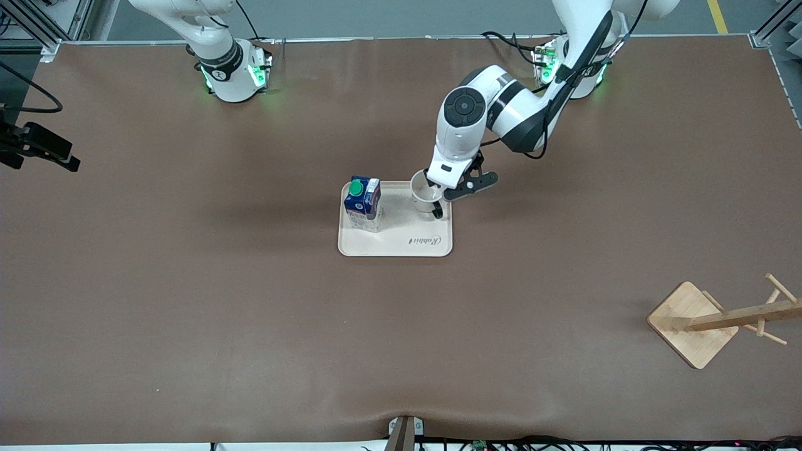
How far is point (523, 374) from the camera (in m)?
0.99
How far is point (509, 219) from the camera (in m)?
1.13
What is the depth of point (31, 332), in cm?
104.6
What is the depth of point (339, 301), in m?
1.06
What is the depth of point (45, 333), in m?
1.05
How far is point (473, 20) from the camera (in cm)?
240.7
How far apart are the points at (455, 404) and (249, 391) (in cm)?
49.0
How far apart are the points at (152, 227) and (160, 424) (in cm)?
50.9
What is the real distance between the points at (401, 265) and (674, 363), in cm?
70.0
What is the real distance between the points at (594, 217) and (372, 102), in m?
0.72
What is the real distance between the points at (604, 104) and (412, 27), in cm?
149.1
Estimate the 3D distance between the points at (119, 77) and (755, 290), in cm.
193.7
